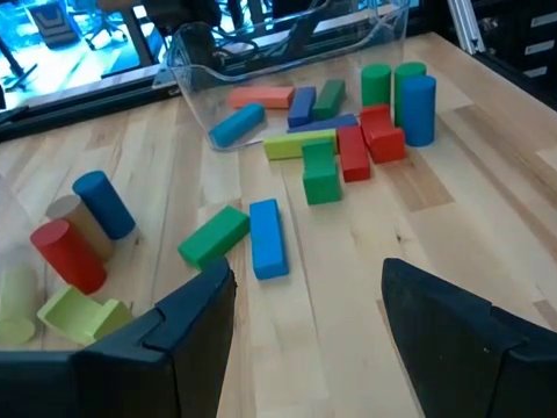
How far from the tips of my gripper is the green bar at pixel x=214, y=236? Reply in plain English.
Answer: approx 21.2cm
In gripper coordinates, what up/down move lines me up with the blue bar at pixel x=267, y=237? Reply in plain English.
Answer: It's 6.5cm down in the gripper's frame.
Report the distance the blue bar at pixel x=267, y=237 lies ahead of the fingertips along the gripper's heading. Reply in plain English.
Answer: 17.8cm ahead.
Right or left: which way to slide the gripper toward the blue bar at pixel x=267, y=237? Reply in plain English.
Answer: I'd say left.
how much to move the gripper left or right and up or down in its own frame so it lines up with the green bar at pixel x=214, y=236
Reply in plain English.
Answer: It's 6.1cm to the left and 7.0cm down.
